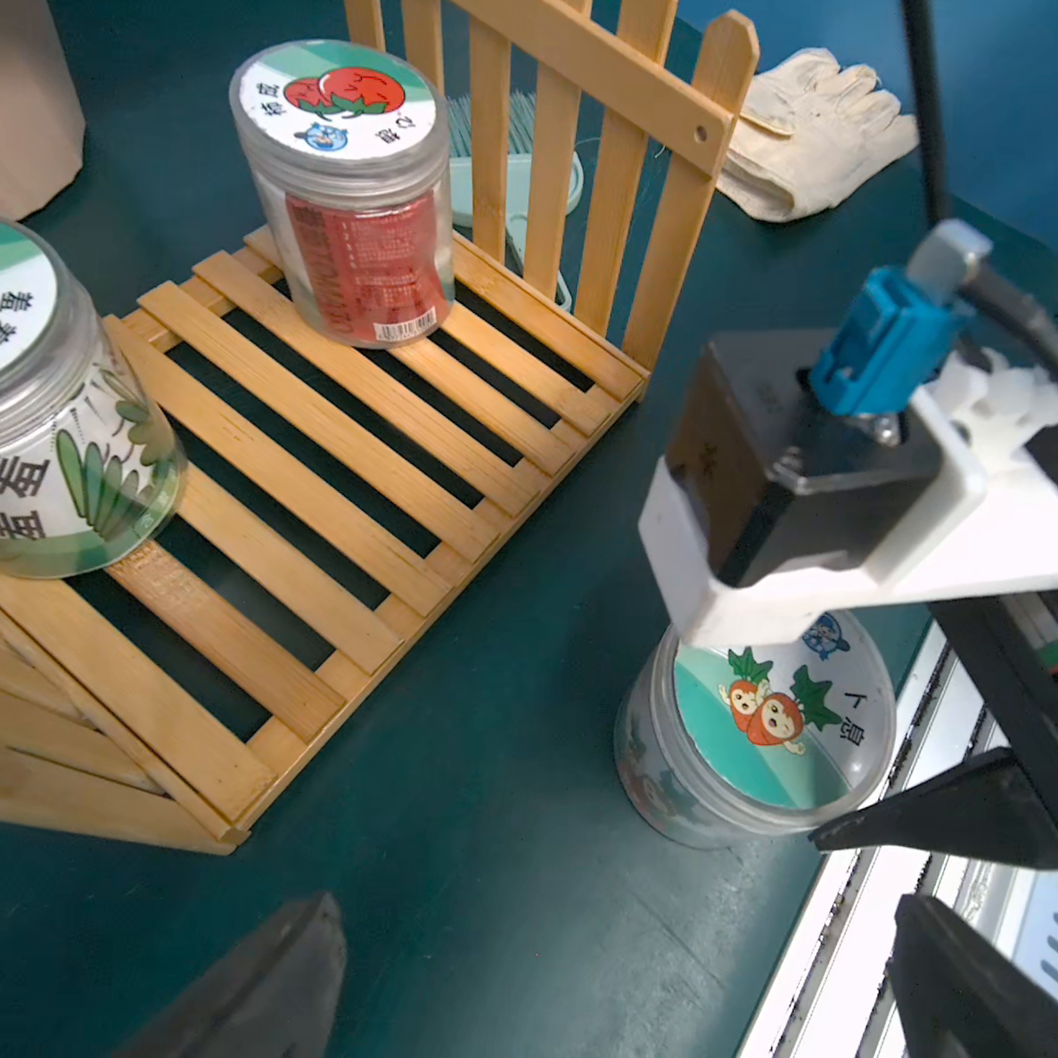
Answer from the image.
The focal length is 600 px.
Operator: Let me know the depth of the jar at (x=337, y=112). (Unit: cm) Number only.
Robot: 23.5
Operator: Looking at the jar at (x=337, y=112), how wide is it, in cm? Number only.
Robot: 7.8
